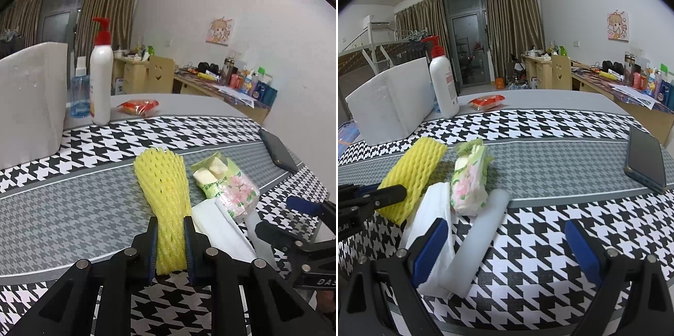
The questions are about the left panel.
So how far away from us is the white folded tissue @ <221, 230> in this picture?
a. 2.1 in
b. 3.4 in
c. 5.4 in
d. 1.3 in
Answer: c
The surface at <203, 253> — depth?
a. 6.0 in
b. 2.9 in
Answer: b
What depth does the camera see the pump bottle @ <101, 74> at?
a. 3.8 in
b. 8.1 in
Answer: b
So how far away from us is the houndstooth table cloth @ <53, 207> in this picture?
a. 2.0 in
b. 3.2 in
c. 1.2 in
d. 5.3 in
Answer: d
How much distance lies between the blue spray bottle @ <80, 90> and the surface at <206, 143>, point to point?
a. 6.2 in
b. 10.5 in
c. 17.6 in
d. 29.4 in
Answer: b
